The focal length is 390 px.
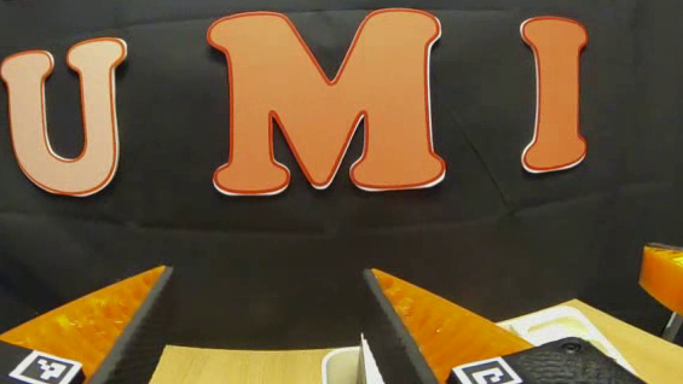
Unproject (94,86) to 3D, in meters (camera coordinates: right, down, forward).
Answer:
(-0.422, -0.195, 0.543)

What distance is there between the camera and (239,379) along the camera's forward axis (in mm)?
629

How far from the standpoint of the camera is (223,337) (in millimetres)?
712

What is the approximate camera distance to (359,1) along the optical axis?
0.544 meters

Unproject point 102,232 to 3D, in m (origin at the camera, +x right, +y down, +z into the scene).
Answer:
(-0.429, 0.104, 0.612)

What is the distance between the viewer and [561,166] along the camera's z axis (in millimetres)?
631

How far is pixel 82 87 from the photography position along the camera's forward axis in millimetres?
541

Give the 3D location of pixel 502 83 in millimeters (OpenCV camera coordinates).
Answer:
(284, -193, 603)

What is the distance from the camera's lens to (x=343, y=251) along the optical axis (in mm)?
664

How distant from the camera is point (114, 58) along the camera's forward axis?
533 mm

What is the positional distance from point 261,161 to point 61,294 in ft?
1.811

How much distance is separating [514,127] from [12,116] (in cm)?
93.9

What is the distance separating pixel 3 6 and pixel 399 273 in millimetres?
1010

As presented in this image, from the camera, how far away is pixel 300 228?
0.638 meters

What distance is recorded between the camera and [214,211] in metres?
0.614

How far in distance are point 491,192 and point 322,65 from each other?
0.386 metres

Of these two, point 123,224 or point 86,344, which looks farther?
point 123,224

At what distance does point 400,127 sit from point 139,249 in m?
0.511

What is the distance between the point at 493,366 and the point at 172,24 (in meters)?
0.648

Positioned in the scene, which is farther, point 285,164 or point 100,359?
point 285,164

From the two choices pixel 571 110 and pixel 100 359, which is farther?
pixel 571 110
